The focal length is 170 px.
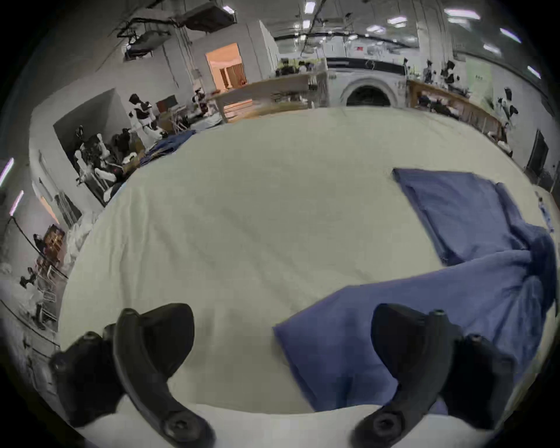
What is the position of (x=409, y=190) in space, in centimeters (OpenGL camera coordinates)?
(19.0, 5.0, -19.5)

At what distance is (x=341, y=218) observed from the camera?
190 millimetres

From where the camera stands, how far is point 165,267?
0.189 m

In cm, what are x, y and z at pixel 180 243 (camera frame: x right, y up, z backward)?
(-14.5, -2.7, -21.3)

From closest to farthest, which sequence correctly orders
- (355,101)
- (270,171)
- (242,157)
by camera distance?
(270,171) → (242,157) → (355,101)

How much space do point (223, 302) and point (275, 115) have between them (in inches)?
28.11

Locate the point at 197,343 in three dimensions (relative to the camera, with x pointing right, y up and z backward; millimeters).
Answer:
(-81, -117, -123)

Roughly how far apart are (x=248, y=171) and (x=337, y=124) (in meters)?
0.322

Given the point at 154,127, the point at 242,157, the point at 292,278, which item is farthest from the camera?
the point at 154,127

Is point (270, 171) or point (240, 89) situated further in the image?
point (240, 89)

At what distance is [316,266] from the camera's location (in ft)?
0.518

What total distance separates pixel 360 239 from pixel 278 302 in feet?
0.351

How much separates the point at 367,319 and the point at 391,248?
81mm

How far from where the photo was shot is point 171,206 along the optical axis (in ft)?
0.925

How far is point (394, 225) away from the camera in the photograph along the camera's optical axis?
167 mm

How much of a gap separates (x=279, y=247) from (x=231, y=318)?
0.090m

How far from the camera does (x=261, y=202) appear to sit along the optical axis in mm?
234

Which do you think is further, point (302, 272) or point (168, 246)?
point (168, 246)

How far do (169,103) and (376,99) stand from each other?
5.288 metres

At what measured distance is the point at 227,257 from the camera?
0.184 metres

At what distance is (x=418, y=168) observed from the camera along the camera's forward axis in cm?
22.5

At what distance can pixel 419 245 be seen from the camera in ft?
0.469

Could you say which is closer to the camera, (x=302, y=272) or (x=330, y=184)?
(x=302, y=272)
